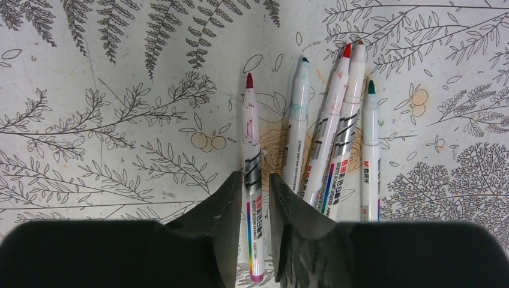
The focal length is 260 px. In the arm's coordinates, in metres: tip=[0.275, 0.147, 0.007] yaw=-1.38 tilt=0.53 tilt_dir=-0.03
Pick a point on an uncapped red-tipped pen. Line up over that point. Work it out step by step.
Uncapped red-tipped pen: at (250, 138)
Where the gripper would land: (255, 178)
Gap right in the image ≈ -0.002 m
Gap up in the image ≈ 0.025 m
Image right, in the arm's axes = (cos(yaw), sin(yaw)) = (cos(-1.38), sin(-1.38)) = (0.190, -0.982)
Image up, in the arm's axes = (-sin(yaw), cos(yaw)) = (0.982, 0.190)
Move = gap right × image right + gap up × image up = -0.002 × (0.190, -0.982) + 0.025 × (0.982, 0.190) = (0.024, 0.007) m
New position = tip + move = (0.275, 0.147) + (0.024, 0.007) = (0.299, 0.154) m
Distance to move = √(0.024² + 0.007²) = 0.025 m
Lined up before the move (within 0.02 m)? 0.025 ≥ 0.02, so no
